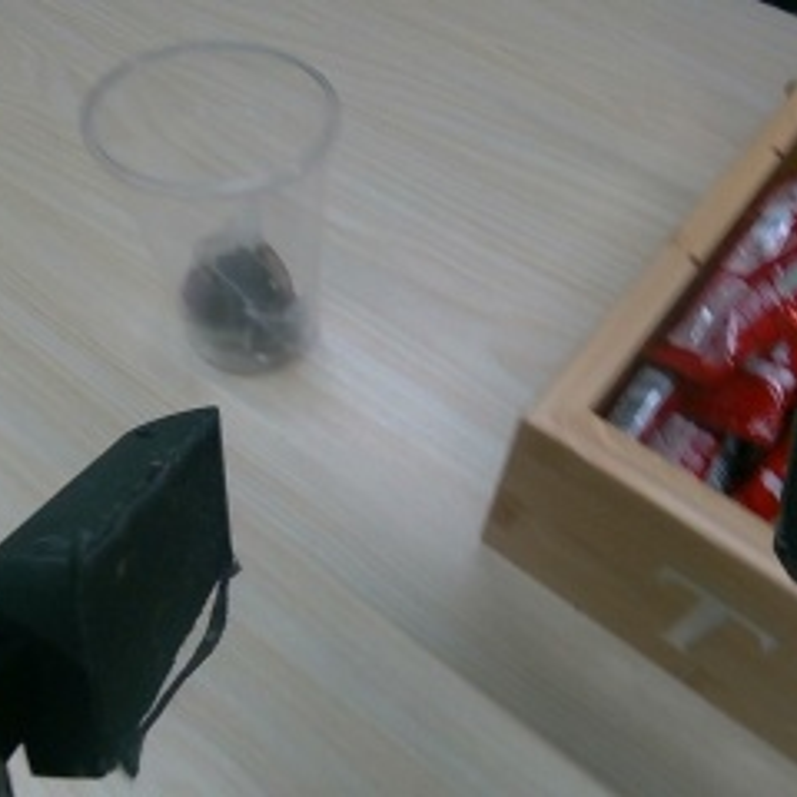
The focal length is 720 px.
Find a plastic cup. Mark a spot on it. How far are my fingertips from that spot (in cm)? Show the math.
Where the fingertips would meet: at (497, 440), depth ≈ 11.2 cm
Plastic cup: at (210, 117), depth ≈ 23.6 cm
Forward = object depth - fingertip depth = 23.6 - 11.2 = 12.4 cm
Right of the fingertips ≈ -8.4 cm
Down from the fingertips ≈ -9.8 cm
Straight-line distance = sqrt(forward^2 + right^2 + down^2) = sqrt(12.4^2 + (-8.4)^2 + (-9.8)^2) = 17.9 cm
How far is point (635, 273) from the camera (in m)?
0.314
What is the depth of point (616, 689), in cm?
21.4
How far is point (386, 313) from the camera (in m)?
0.289
